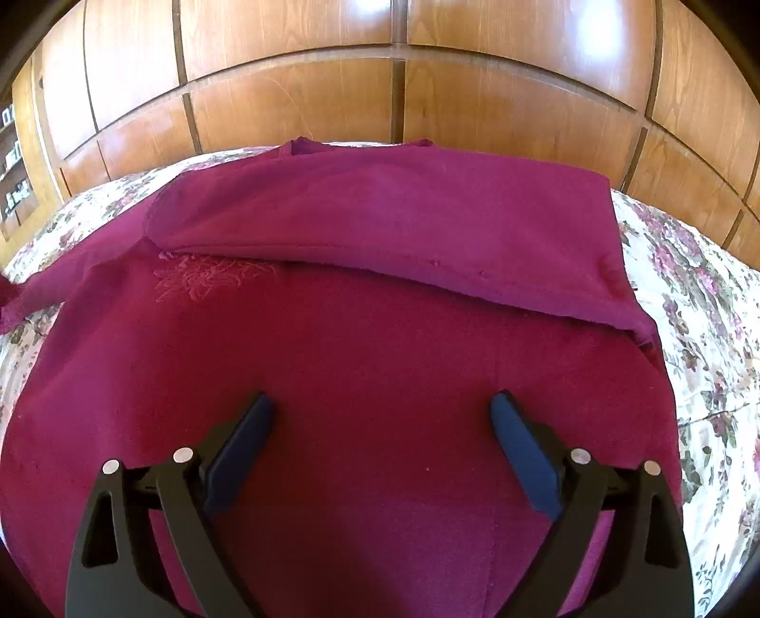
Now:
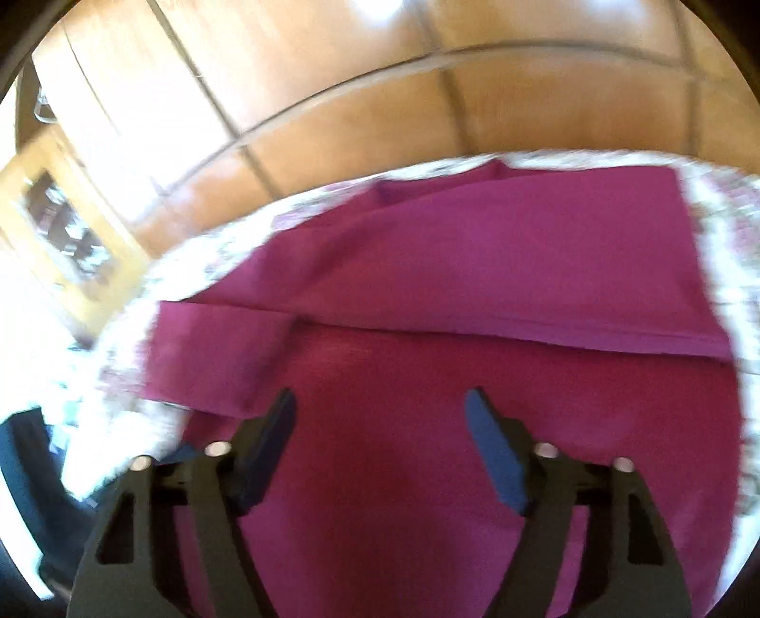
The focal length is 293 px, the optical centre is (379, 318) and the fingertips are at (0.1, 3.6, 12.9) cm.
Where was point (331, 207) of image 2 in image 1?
[248, 158]
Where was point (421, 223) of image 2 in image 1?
[333, 169]
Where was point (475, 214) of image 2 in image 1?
[391, 168]
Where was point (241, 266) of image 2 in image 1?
[141, 202]
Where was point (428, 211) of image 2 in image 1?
[342, 160]
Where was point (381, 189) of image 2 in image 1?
[302, 147]
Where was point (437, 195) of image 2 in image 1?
[355, 152]
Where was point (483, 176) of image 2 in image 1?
[407, 146]
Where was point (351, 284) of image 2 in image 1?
[250, 217]
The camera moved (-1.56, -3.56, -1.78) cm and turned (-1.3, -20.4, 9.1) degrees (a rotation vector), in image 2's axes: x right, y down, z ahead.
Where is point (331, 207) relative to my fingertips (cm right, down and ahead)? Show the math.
In image 1: (248, 158)
Lens distortion: too large to triangulate
Depth ≈ 32.4 cm
Right of the camera ≈ -5.7 cm
Down from the camera ≈ -13.1 cm
From the fingertips = (right, down, depth) − fingertips = (-5.7, -13.1, 32.4) − (0.1, 3.6, 12.9) = (-5.8, -16.7, 19.5) cm
Is that point where the fingertips would close? no
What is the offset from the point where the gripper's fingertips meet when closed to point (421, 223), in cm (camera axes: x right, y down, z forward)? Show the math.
In image 1: (333, 169)
Lens distortion: too large to triangulate
Depth ≈ 21.7 cm
Right of the camera ≈ 3.2 cm
Down from the camera ≈ -7.4 cm
From the fingertips = (right, down, depth) − fingertips = (3.2, -7.4, 21.7) − (0.1, 3.6, 12.9) = (3.1, -11.0, 8.8) cm
Is that point where the fingertips would close? no
